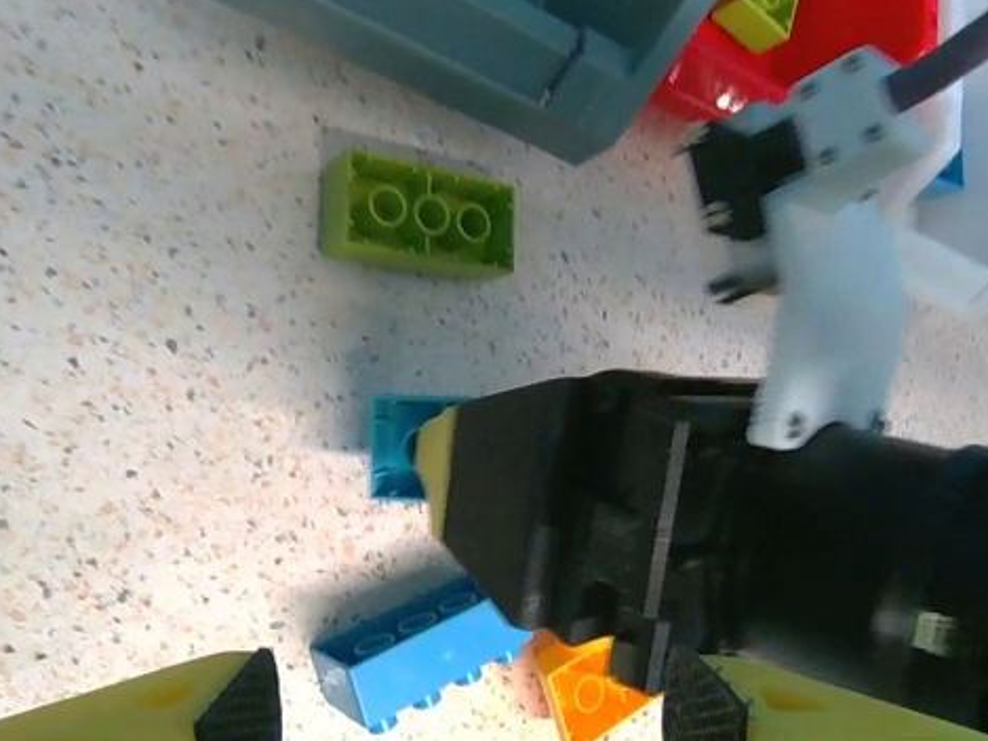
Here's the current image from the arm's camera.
**Question:** Name the object, the orange brick at (586, 702) or the yellow lego at (761, 1), that is farther from the gripper's fingertips.
**Answer:** yellow lego

**Question:** Which way, right or left, must a person slide the gray open-top plastic bin at (544, 15) in this image to put it in line with the gripper?
**Answer:** left

**Question:** The orange brick at (586, 702) doesn't move. Which direction in the frame, up or down, does the gray open-top plastic bin at (544, 15) have to travel to reach it?
**Answer:** down

**Question:** fingertips past the gray open-top plastic bin at (544, 15) after moving the gripper 5 inches forward? (Y/N)
**Answer:** N.

